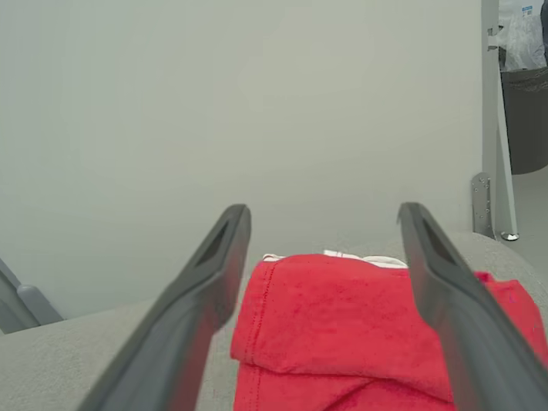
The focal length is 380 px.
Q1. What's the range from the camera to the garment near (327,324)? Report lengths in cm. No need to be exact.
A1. 26cm

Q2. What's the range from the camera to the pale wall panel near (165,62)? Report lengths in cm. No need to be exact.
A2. 57cm

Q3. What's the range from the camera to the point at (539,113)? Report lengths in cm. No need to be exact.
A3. 93cm

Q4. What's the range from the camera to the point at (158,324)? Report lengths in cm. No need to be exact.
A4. 7cm

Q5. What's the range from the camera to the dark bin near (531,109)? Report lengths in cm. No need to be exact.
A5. 92cm

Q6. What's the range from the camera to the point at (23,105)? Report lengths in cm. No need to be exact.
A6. 61cm

